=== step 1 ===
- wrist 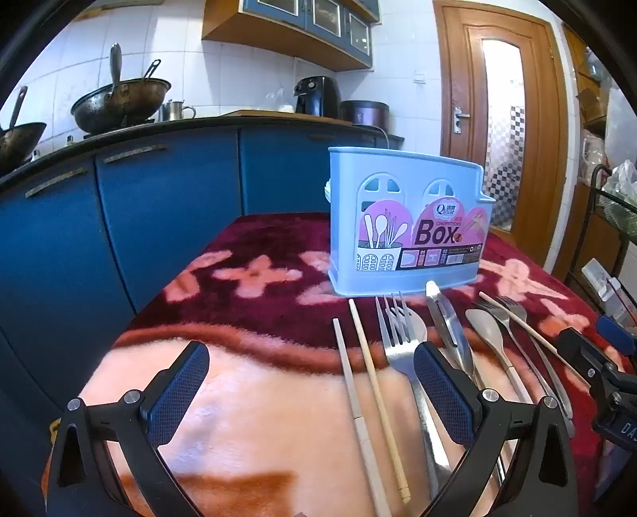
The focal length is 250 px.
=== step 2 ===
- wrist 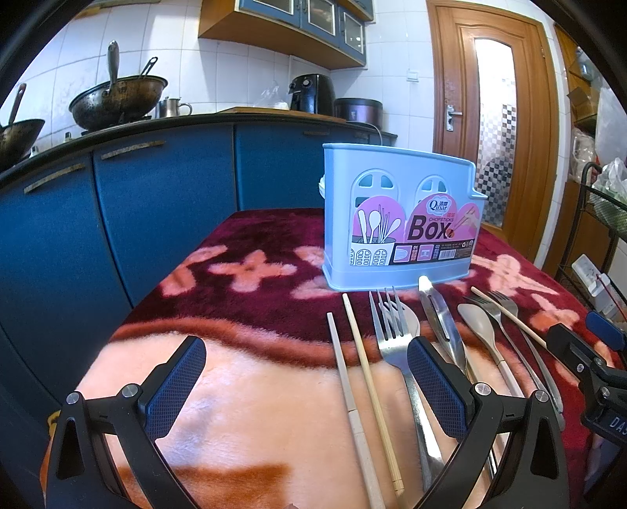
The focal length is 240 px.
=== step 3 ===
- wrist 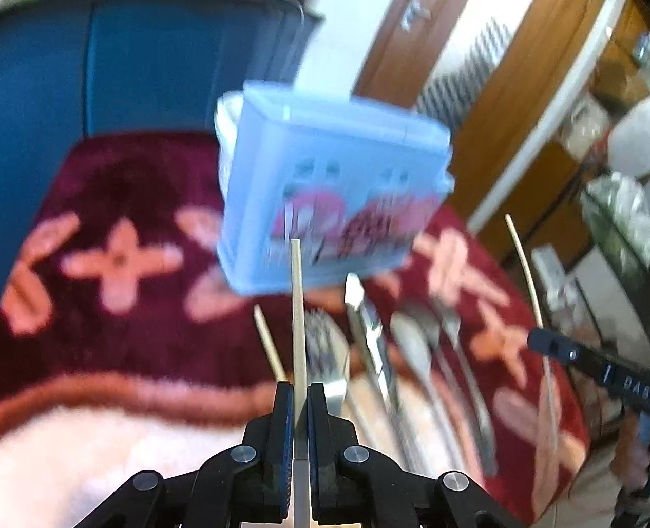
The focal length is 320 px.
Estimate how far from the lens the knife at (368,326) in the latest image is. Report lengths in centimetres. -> 23.2 cm
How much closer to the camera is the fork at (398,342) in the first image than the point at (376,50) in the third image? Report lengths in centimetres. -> 108.2 cm
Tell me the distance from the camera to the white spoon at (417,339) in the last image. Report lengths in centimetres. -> 24.5 cm
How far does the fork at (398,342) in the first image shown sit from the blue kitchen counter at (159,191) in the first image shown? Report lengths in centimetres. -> 54.8 cm
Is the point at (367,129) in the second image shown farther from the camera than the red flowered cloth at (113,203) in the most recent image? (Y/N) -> Y
